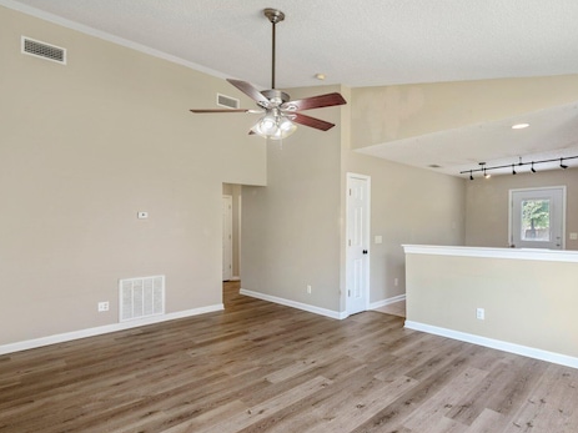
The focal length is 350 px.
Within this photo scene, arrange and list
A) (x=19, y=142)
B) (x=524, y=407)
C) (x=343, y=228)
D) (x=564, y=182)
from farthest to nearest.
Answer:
(x=564, y=182) > (x=343, y=228) > (x=19, y=142) > (x=524, y=407)

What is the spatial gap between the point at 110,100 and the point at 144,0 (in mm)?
1660

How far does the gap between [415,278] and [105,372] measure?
355cm

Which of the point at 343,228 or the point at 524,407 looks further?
the point at 343,228

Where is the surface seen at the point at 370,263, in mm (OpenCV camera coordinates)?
(1315, 763, 5349)

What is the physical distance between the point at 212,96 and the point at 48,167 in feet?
7.43

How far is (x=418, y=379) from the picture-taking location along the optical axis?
2.89 m

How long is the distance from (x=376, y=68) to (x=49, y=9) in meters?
3.38

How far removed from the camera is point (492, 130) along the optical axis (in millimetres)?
3892

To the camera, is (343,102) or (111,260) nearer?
(343,102)

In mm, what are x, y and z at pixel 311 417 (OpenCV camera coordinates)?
(171, 1450, 2410)

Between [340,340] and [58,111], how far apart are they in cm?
413

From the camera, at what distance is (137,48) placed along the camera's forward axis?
476 cm

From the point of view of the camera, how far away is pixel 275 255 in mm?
5967

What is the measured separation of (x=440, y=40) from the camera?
9.36 ft

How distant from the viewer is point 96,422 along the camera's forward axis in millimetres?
2518

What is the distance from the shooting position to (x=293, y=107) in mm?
2875

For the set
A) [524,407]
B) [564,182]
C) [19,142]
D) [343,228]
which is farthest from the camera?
[564,182]

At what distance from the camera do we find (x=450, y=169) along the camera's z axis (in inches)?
258

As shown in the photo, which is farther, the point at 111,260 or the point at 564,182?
the point at 564,182

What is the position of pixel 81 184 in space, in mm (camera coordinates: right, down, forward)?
(-2375, -362, 4402)

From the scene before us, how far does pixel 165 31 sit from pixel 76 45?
47.7 inches

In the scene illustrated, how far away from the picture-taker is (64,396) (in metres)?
2.94
